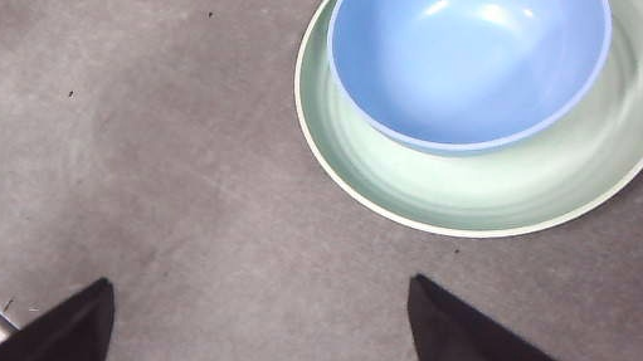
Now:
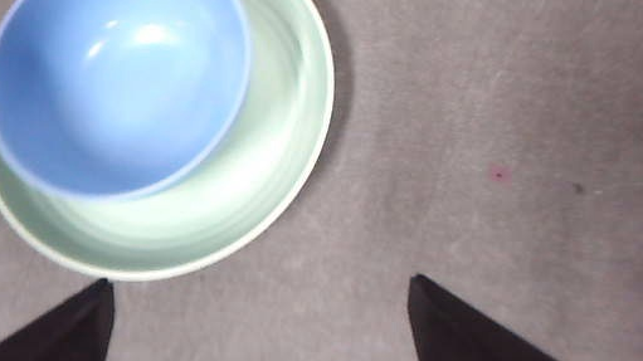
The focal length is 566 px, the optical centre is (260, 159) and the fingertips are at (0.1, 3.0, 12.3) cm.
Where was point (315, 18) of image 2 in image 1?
out of view
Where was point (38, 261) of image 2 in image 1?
[309, 180]
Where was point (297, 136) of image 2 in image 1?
[606, 153]
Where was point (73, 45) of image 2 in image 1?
[409, 5]
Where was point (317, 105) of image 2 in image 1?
[641, 128]
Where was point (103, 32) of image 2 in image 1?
out of view
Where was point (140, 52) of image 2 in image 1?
[467, 28]
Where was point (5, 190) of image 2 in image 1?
[306, 111]
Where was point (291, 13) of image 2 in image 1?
[638, 30]
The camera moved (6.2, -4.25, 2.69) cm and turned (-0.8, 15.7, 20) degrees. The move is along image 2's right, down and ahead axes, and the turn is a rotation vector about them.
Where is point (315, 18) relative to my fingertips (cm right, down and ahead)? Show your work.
Match in image 1: out of view, so can't triangulate
Depth by eye ≈ 30.3 cm
Right of the camera = (x − centre x) × depth ÷ focal length = (315 − 260) × 30.3 ÷ 566 = 2.9 cm
Down from the camera = (y − centre y) × depth ÷ focal length = (18 − 159) × 30.3 ÷ 566 = -7.5 cm
From the fingertips = (right, down, depth) − fingertips = (2.9, -7.5, 30.3) − (0.1, 3.0, 12.3) = (2.8, -10.5, 18.0) cm
Between the fingers? no
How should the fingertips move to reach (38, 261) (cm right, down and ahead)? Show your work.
Match in image 1: (309, 180)
Lens distortion: small
Without the rotation = (309, 180) rotated by (0.8, -15.7, -20) degrees = (159, 181)
Parallax in x = 159 − 38 = 121 px
Pixels from centre = 159 − 260 = -101 px
Depth = (focal length × move right − pixels from centre × move ahead) ÷ parallax = (566 × 6.2 − (-101) × 2.69) ÷ 121 = (3509.2 − (-271.69)) ÷ 121 = 3780.89 ÷ 121 = 31.2 cm
Right of the camera = (x − centre x) × depth ÷ focal length = (38 − 260) × 31.2 ÷ 566 = -12.2 cm
Down from the camera = (y − centre y) × depth ÷ focal length = (261 − 159) × 31.2 ÷ 566 = 5.6 cm
From the fingertips = (right, down, depth) − fingertips = (-12.2, 5.6, 31.2) − (0.1, 3.0, 12.3) = (-12.3, 2.6, 18.9) cm
Between the fingers? no
